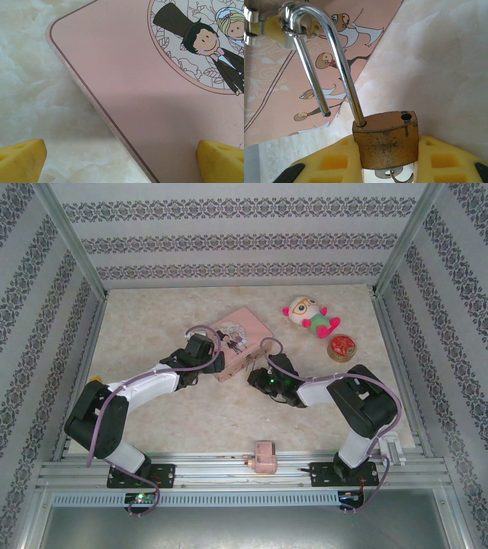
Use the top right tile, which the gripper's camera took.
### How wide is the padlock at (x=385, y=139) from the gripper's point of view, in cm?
About 2.8 centimeters

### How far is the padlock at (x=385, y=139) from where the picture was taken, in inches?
About 3.0 inches

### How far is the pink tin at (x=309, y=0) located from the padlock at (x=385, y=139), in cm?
About 7.0 centimeters

